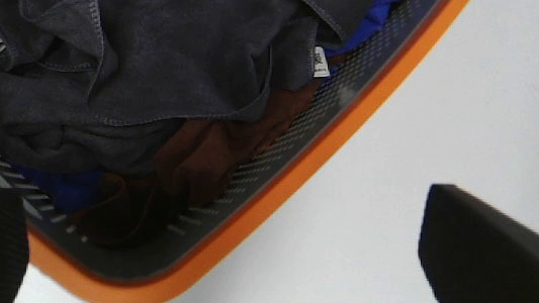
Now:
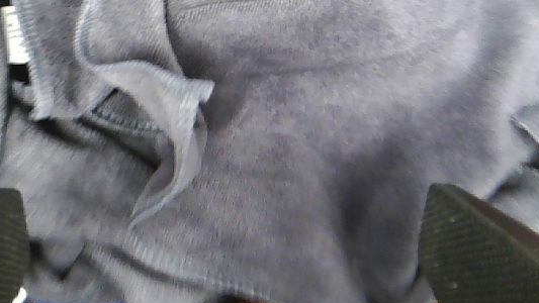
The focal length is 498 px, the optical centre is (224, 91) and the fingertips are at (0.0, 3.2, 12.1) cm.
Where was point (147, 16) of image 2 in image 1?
out of view
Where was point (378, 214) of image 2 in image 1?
[228, 66]
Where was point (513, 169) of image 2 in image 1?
[287, 15]
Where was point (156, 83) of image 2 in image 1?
[73, 5]
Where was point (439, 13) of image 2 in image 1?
out of view
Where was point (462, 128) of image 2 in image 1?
[255, 6]
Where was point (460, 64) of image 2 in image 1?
out of view
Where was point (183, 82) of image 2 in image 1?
out of view
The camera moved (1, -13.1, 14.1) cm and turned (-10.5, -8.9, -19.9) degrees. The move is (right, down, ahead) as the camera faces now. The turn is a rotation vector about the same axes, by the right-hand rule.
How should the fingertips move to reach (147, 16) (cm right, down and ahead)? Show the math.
In image 1: out of view, so can't triangulate
Depth by eye ≈ 20.3 cm
Right of the camera = (x - centre x) × depth / focal length = (147 - 224) × 20.3 / 498 = -3.1 cm
Down from the camera = (y - centre y) × depth / focal length = (16 - 91) × 20.3 / 498 = -3.1 cm
Offset = (right, down, depth) - fingertips = (-3.1, -3.1, 20.3) - (0.0, 3.2, 12.1) = (-3.1, -6.3, 8.2) cm
Would closing now pinch that exact spot? no
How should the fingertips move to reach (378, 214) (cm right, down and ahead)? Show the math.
In image 1: (228, 66)
Lens distortion: small
With the camera's turn undone = (228, 66) rotated by (10.5, 8.9, 19.9) degrees = (331, -10)
Shift in y = -10 - 214 = -224 px
Pixels from centre = -10 - 91 = -101 px
Depth = (focal length × move down - pixels from centre × move ahead) / shift = (498 × (-13.1) - (-101) × 14.1) / (-224) = (-6523.8 - (-1424.1)) / (-224) = -5099.7 / (-224) = 22.8 cm
Right of the camera = (x - centre x) × depth / focal length = (378 - 224) × 22.8 / 498 = 7.1 cm
Down from the camera = (y - centre y) × depth / focal length = (214 - 91) × 22.8 / 498 = 5.6 cm
Offset = (right, down, depth) - fingertips = (7.1, 5.6, 22.8) - (0.0, 3.2, 12.1) = (7.1, 2.4, 10.7) cm
Would closing now pinch that exact spot? no
